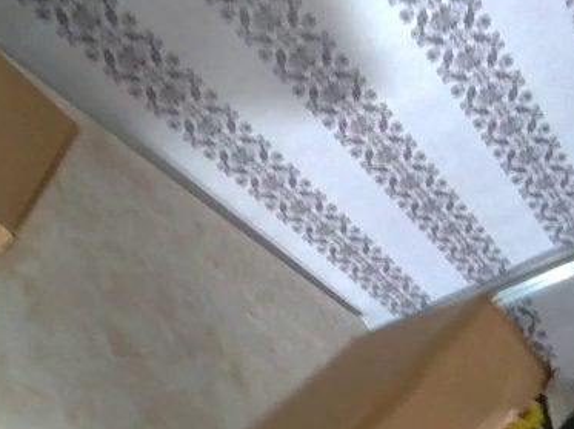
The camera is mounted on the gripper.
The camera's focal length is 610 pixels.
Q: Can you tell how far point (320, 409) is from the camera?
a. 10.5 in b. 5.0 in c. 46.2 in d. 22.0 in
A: a. 10.5 in
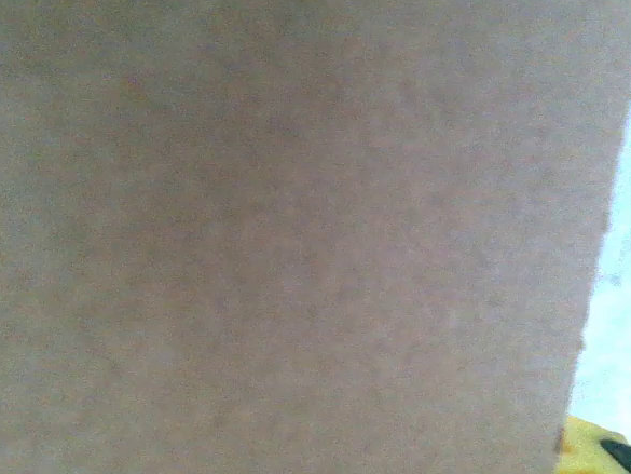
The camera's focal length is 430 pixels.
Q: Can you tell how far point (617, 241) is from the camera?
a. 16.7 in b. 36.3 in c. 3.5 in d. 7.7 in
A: d. 7.7 in
